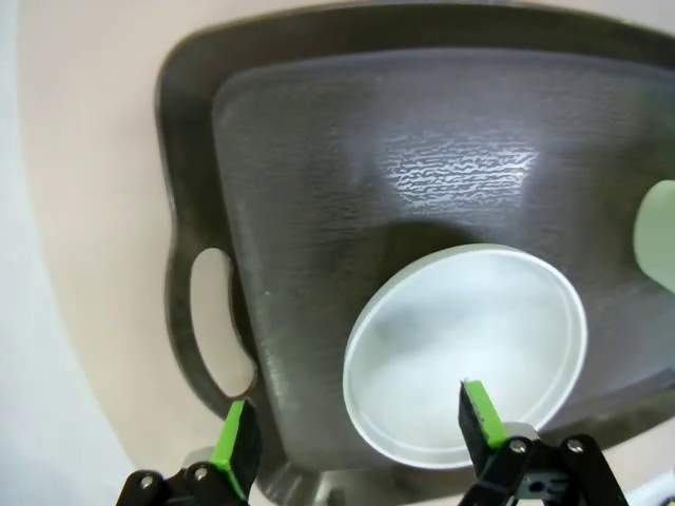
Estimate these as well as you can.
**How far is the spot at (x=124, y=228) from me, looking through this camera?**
About 175 millimetres from the camera.

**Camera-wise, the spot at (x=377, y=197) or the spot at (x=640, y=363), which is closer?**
The spot at (x=377, y=197) is closer to the camera.

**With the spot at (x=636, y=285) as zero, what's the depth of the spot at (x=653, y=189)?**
That's about -29 millimetres.

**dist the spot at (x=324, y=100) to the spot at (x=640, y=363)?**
That's roughly 326 millimetres.

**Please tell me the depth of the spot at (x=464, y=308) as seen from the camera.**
The camera is 187 millimetres from the spot at (x=464, y=308).

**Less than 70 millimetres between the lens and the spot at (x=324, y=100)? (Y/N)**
N

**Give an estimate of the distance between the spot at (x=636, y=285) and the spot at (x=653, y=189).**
That's roughly 72 millimetres.

